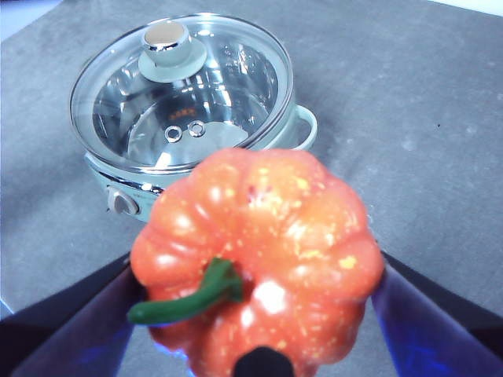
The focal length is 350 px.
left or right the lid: Left
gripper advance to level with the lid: 0.39 metres
